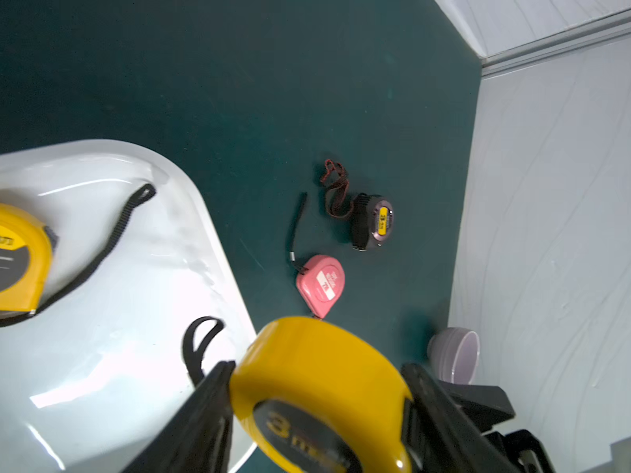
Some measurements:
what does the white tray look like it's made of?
it looks like smooth, glossy plastic.

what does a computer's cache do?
it keeps often-used data close at hand so it can be fetched faster.

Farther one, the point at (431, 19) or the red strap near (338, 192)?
The point at (431, 19).

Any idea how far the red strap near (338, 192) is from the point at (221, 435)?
270 mm.

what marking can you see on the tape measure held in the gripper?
it has a dark patch with a yellow number 3 and some lettering on it.

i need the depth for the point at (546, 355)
484 mm.

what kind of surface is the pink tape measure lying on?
a dark green, flat surface

